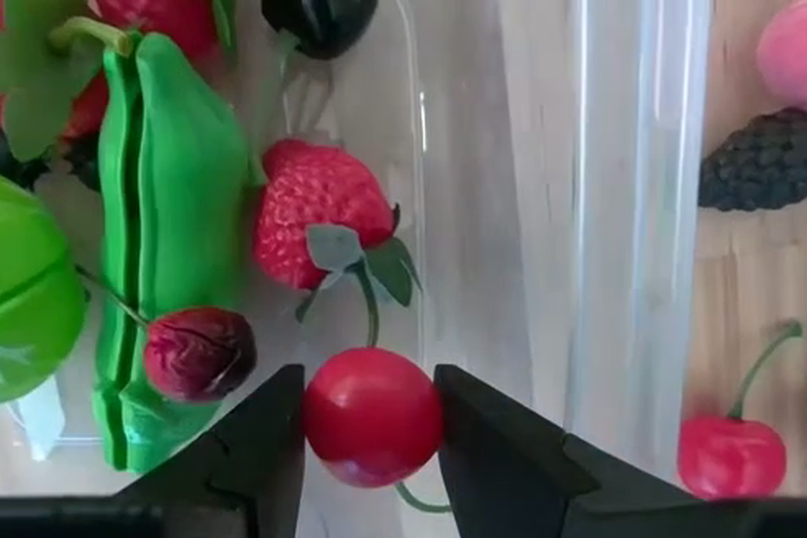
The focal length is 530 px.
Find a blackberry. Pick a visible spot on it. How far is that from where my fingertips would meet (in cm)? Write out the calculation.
Where the fingertips would meet: at (379, 392), depth ≈ 11.0 cm
Blackberry: at (770, 159), depth ≈ 12.3 cm
Forward = object depth - fingertip depth = 12.3 - 11.0 = 1.3 cm
Right of the fingertips ≈ 9.3 cm
Down from the fingertips ≈ -5.2 cm
Distance = sqrt(forward^2 + right^2 + down^2) = sqrt(1.3^2 + 9.3^2 + (-5.2)^2) = 10.7 cm
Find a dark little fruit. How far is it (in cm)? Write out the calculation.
Location: (197, 353)
Edges: (145, 365), (254, 343)
Size in pixels = sqrt((254 - 145)^2 + (365 - 343)^2) = 111 px
True size ≈ 2.3 cm
Distance from the camera = focal length * true size / size in pixels = 530 * 2.3 / 111 = 11.0 cm
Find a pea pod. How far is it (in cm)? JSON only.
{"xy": [166, 214], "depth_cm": 10.4}
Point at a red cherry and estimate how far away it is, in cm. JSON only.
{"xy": [371, 415], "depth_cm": 8.9}
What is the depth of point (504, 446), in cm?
7.3
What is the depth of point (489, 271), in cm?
13.8
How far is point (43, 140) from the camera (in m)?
0.102
